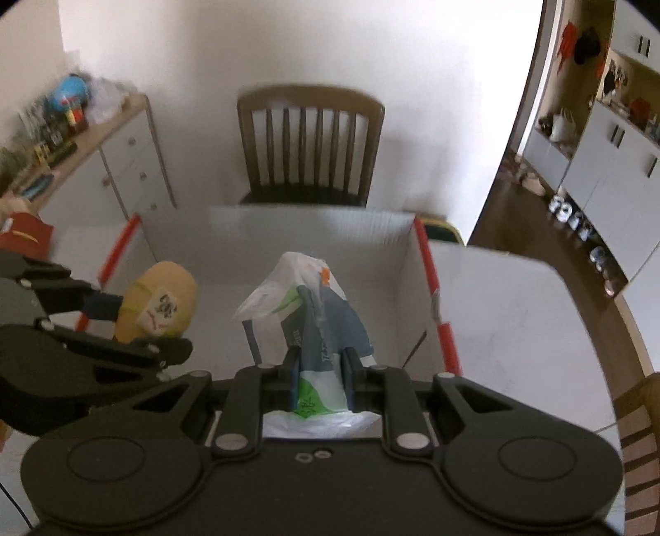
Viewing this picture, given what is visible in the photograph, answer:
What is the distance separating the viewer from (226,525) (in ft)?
0.111

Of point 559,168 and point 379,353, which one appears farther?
point 559,168

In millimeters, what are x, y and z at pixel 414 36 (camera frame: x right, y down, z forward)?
(266, -719, 660)

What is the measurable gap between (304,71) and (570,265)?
1888 mm

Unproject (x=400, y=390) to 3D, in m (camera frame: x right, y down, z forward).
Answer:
(0.021, 0.031, 0.081)

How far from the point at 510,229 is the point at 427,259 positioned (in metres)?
1.842

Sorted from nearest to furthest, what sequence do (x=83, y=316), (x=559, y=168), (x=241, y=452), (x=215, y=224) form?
(x=241, y=452)
(x=83, y=316)
(x=215, y=224)
(x=559, y=168)

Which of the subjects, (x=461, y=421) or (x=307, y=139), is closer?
(x=461, y=421)

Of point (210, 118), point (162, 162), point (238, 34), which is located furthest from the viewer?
point (162, 162)

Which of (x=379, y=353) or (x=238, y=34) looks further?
(x=238, y=34)

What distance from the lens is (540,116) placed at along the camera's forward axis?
1.910 meters

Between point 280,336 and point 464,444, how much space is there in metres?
0.118

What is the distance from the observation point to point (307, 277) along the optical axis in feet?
0.484

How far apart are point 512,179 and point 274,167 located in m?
2.058

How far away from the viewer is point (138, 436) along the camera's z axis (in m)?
0.051

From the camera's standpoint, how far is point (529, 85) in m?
1.820

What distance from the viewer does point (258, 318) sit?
171mm

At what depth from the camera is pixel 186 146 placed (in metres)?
0.960

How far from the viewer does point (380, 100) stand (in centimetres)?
84.4

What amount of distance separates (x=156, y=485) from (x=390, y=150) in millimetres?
1098

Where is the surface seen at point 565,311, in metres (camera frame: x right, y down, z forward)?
(0.338, 0.044, 0.330)

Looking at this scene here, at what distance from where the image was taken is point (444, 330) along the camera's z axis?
0.194 m

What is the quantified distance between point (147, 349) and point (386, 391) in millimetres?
117
